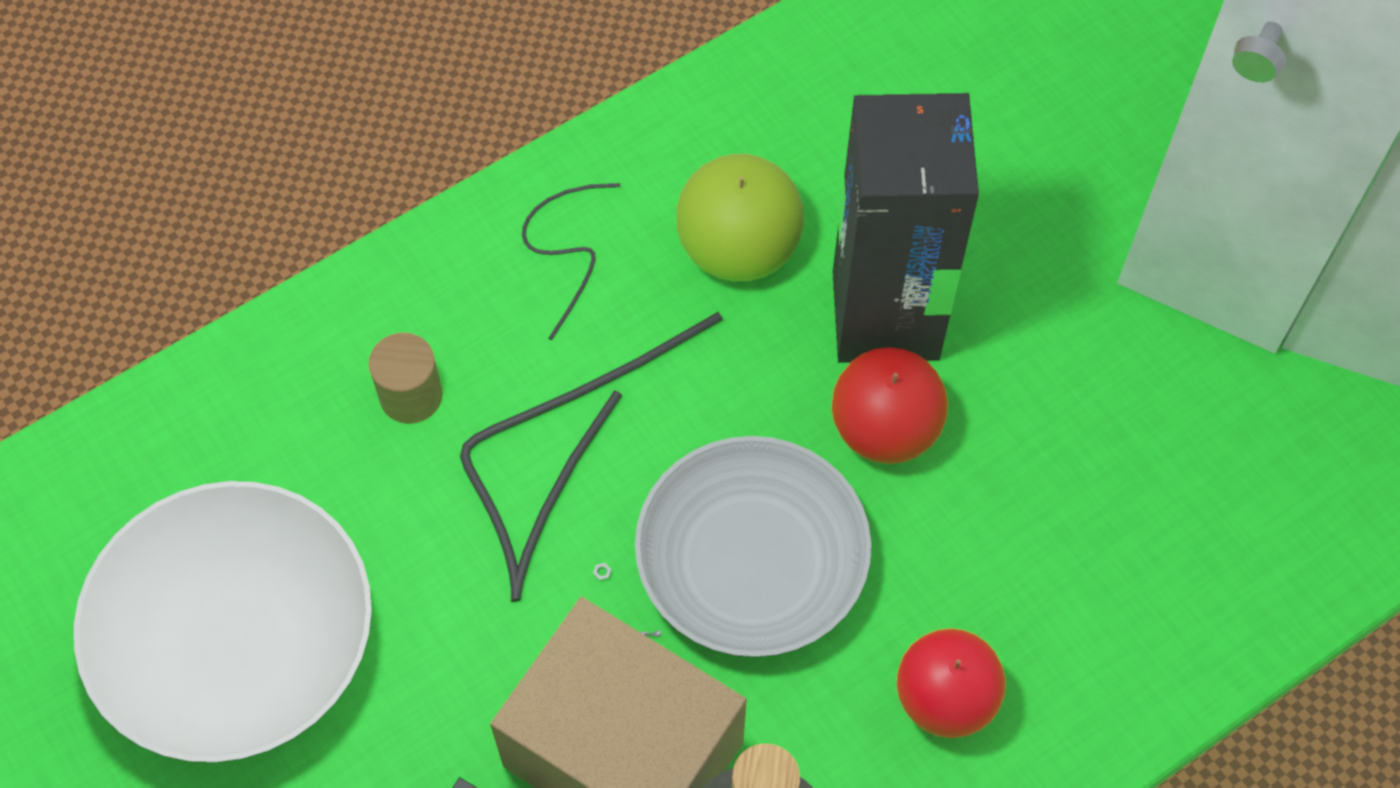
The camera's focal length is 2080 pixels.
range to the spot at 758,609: 1.3 m
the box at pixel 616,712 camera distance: 1.2 m
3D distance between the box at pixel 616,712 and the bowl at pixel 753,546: 0.2 m
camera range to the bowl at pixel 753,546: 1.3 m
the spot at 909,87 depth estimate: 1.4 m
